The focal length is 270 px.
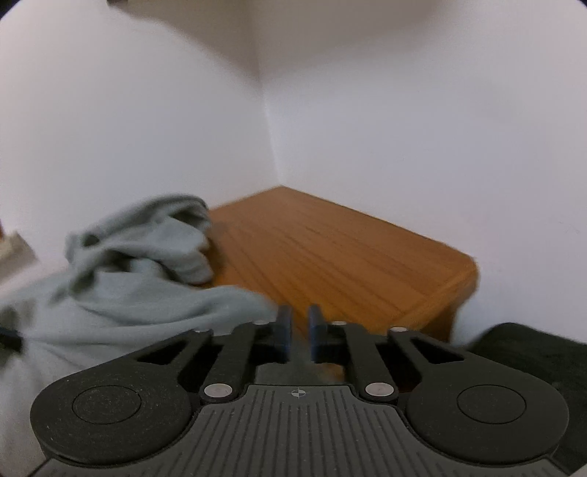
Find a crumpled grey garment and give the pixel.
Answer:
(146, 286)

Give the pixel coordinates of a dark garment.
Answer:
[520,348]

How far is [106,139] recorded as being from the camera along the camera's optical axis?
361 millimetres

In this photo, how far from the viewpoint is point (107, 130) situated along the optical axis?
0.356 meters

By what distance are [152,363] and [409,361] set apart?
69mm

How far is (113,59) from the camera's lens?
0.305m

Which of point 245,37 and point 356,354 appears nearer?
point 356,354

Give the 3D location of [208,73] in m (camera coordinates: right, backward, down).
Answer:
(-0.162, -0.403, -0.317)

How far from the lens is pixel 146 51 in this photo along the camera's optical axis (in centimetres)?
32.8

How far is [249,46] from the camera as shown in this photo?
0.409 meters

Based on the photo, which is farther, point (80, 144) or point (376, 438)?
point (80, 144)

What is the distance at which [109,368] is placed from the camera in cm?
5.5

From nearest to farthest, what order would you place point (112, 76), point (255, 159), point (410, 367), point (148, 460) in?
point (148, 460), point (410, 367), point (112, 76), point (255, 159)

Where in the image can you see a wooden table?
(348, 257)

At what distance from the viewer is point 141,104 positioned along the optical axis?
0.369 metres

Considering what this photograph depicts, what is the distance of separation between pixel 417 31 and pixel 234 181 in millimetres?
410

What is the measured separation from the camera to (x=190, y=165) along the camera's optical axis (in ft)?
1.497

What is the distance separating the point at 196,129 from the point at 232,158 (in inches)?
3.55

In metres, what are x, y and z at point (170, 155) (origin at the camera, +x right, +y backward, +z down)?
(-0.228, -0.432, -0.168)

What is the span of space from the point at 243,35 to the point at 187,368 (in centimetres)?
55.3
